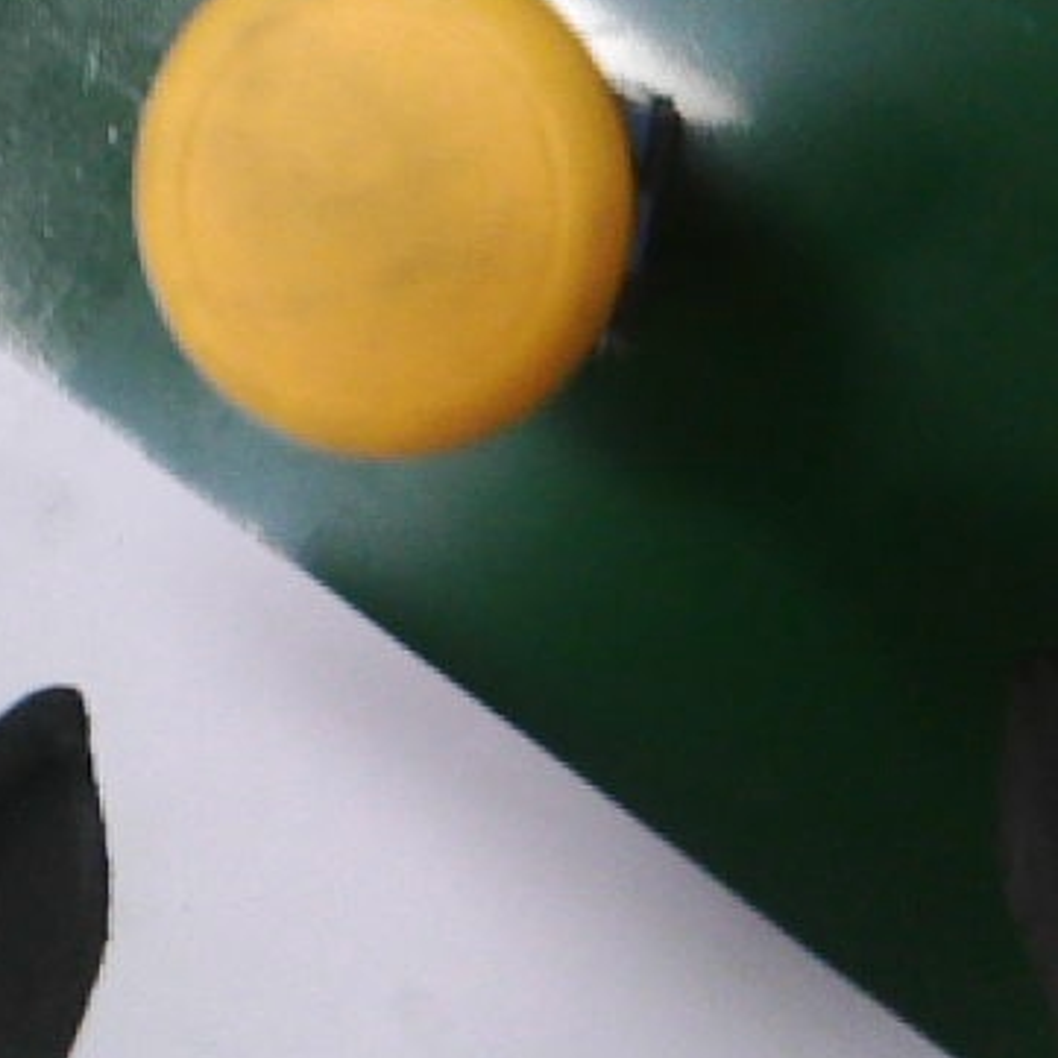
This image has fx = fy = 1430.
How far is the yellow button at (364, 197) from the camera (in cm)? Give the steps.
Real span ≈ 3.6 cm
Edges: (136, 197), (631, 197)
Span in pixels = 631 − 136 = 495 px
Distance = focal length × real span / span in pixels = 1430 × 3.6 / 495 = 10.4 cm
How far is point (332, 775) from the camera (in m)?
0.262
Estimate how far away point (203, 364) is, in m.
0.108
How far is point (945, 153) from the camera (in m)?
0.171
